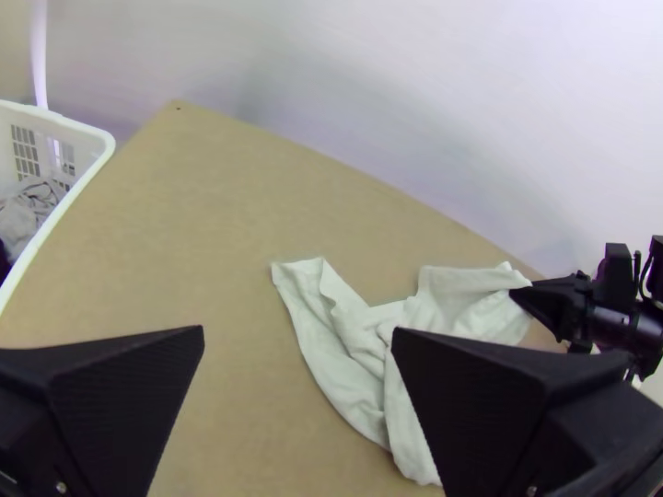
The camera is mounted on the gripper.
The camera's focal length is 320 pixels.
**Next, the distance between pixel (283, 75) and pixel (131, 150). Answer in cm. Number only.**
29.8

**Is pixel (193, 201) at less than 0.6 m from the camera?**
yes

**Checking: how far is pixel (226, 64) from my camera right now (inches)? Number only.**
19.3

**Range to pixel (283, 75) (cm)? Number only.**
51.0

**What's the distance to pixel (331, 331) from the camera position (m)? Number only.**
0.353

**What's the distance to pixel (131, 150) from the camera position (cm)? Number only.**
37.5

